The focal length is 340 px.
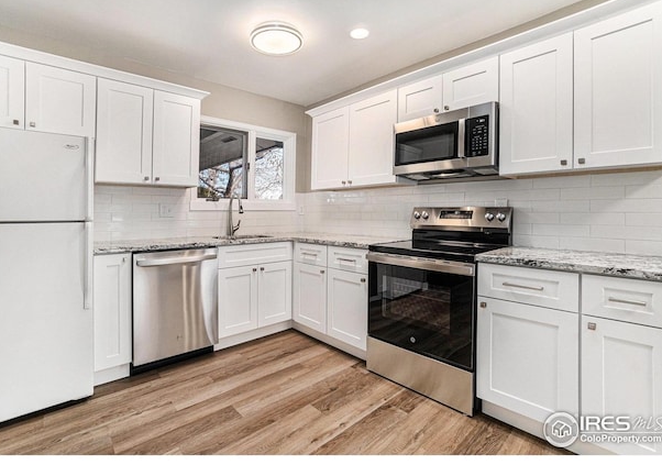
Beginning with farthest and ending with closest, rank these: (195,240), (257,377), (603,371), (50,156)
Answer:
(195,240), (257,377), (50,156), (603,371)

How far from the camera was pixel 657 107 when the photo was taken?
5.52ft

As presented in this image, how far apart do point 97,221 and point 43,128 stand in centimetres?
77

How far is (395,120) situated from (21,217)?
256 cm

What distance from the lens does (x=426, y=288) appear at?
216cm

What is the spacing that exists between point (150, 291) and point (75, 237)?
25.1 inches

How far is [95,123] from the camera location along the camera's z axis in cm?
246

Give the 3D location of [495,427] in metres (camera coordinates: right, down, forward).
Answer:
(0.91, 1.08, 1.89)

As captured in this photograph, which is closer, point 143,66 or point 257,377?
point 257,377

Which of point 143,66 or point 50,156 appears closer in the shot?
point 50,156

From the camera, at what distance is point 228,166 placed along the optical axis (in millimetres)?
3664

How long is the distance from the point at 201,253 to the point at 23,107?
1.48 metres

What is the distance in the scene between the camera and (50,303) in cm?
194

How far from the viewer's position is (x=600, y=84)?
1833 millimetres

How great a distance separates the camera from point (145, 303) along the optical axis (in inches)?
96.0

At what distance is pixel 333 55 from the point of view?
9.46 ft

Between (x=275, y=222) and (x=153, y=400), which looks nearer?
(x=153, y=400)

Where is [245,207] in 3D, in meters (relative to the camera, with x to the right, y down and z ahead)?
(-0.93, -0.28, 3.69)

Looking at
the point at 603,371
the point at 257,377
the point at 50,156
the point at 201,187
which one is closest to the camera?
the point at 603,371

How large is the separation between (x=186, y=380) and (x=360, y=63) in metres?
2.96

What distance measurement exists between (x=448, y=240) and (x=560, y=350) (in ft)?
3.73

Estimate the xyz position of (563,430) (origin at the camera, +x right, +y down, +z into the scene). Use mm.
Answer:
(1149, 979, 1687)

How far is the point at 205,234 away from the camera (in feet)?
11.2
